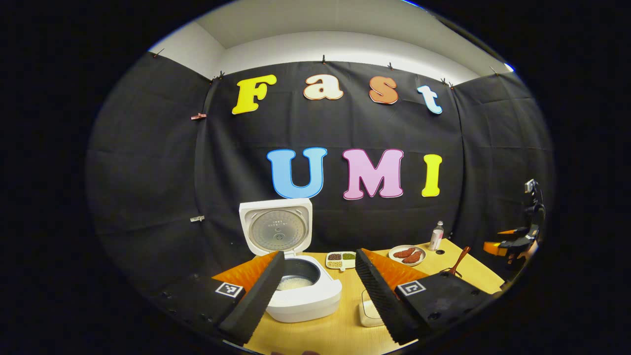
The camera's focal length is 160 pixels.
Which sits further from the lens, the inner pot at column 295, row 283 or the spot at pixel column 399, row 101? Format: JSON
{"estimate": "spot at pixel column 399, row 101"}
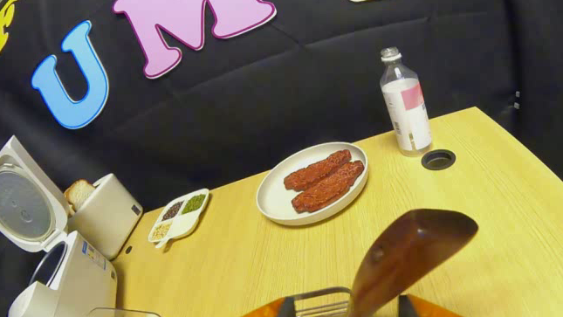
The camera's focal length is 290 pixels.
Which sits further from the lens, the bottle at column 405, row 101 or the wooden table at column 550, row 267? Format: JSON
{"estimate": "bottle"}
